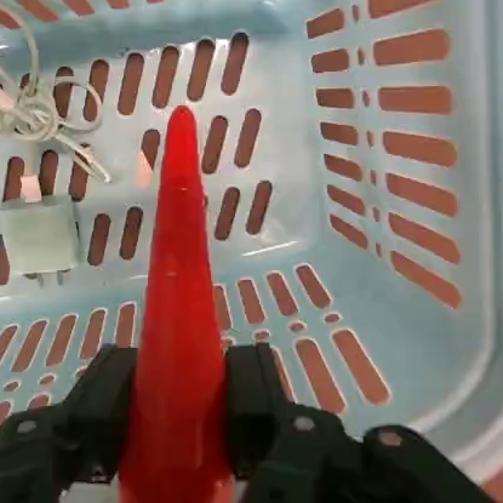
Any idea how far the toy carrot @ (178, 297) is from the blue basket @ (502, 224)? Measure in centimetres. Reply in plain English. Taking depth into account, the toy carrot @ (178, 297) and the blue basket @ (502, 224) are 10.8 centimetres apart.
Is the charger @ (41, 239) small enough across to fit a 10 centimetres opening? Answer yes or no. yes
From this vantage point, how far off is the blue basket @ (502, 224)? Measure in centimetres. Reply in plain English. The blue basket @ (502, 224) has a depth from the camera of 15.2 centimetres.
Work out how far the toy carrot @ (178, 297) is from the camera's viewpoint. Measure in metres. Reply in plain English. The distance from the camera to the toy carrot @ (178, 297) is 0.137 metres.
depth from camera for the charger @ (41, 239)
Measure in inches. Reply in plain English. Along the camera's viewing axis, the charger @ (41, 239) is 11.2 inches out.
